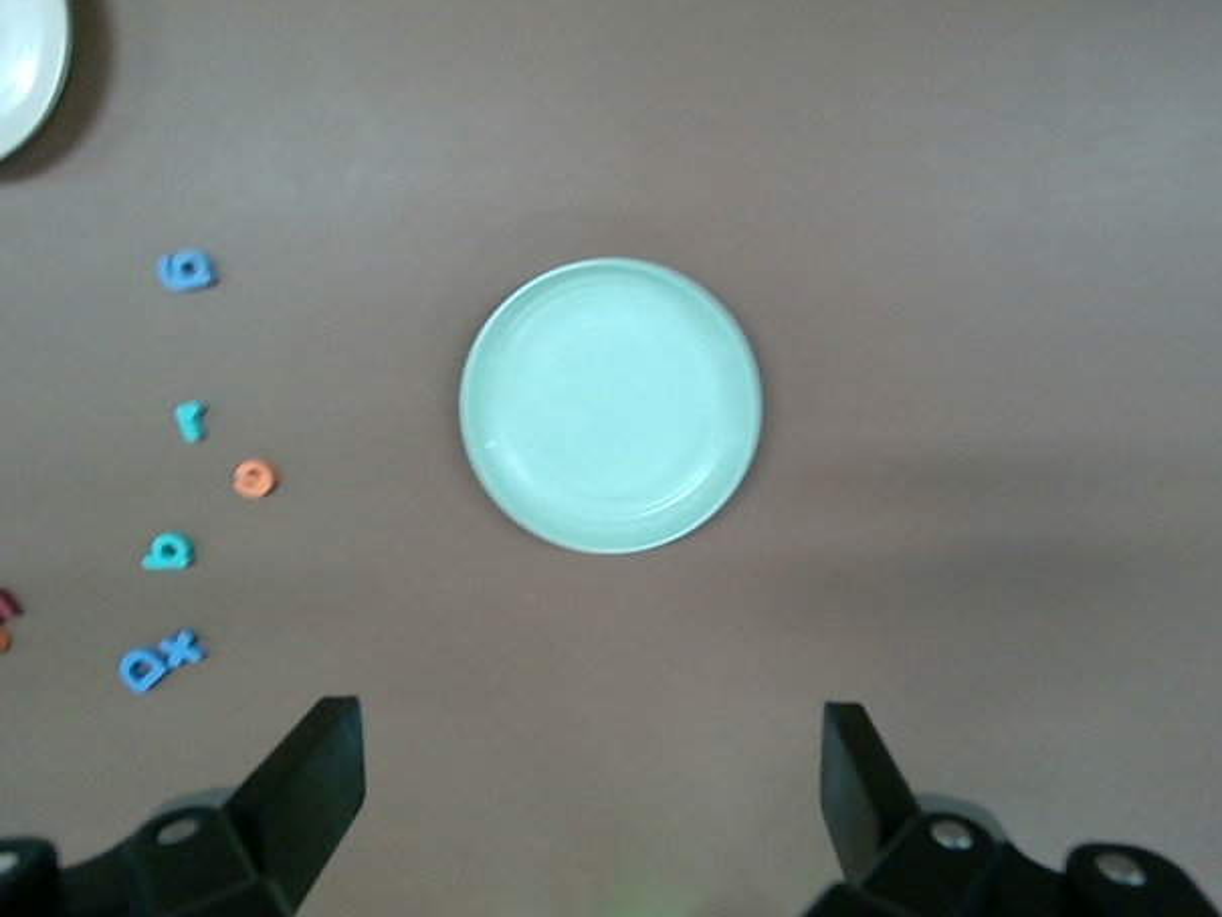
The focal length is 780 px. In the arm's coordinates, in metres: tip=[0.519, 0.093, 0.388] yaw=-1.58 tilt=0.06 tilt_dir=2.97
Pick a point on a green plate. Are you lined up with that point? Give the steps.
Green plate: at (613, 396)
Going straight down, the gripper lands at: (635, 426)
Error right in the image ≈ -0.015 m
Error up in the image ≈ 0.021 m
Image right, in the arm's axes = (cos(yaw), sin(yaw)) = (cos(-1.58), sin(-1.58)) = (-0.009, -1.000)
Image up, in the arm's axes = (-sin(yaw), cos(yaw)) = (1.000, -0.009)
Move = error right × image right + error up × image up = -0.015 × (-0.009, -1.000) + 0.021 × (1.000, -0.009) = (0.021, 0.015) m
Target = tip + move = (0.519, 0.093) + (0.021, 0.015) = (0.540, 0.108) m
Distance to move = √(0.021² + 0.015²) = 0.026 m
Lined up (within 0.02 m)? 0.026 ≥ 0.02, so no
